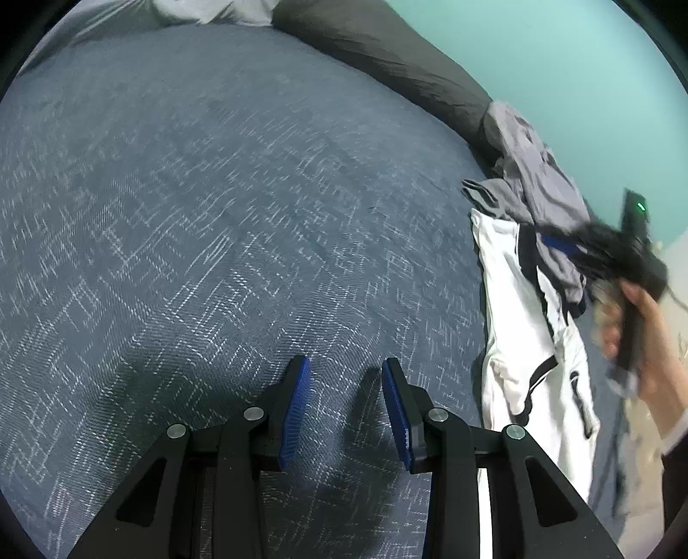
Question: Hey, which is nearer the camera, pixel x=539, y=289 or pixel x=432, y=462? Answer in a sentence.
Answer: Of pixel x=539, y=289 and pixel x=432, y=462, the shallower in depth is pixel x=432, y=462.

Question: What distance separates pixel x=422, y=78 from the camera? Answer in a sentence.
Answer: The z-distance from the camera to pixel x=422, y=78 is 45.8cm.

Question: Estimate the true distance between pixel x=432, y=462 and pixel x=422, y=78. Answer in a sentence.
Answer: The direct distance between pixel x=432, y=462 and pixel x=422, y=78 works out to 70.8cm.

Question: Okay, pixel x=517, y=119 versus pixel x=222, y=435: which one's closer to the camera? Answer in a sentence.
Answer: The nearer to the camera, of pixel x=517, y=119 and pixel x=222, y=435, is pixel x=222, y=435.

Question: I need the actual distance from pixel x=350, y=335 to pixel x=539, y=289, not the on-screen one. Answer in a sentence.
Answer: Measured point to point, pixel x=350, y=335 and pixel x=539, y=289 are 34.4cm apart.

Question: how far apart pixel x=222, y=435 and pixel x=517, y=119
Answer in a sentence.
Answer: Taking depth into account, pixel x=222, y=435 and pixel x=517, y=119 are 84.1cm apart.

Question: Does the camera see pixel x=515, y=407 at a greater distance than pixel x=350, y=335?
Answer: yes

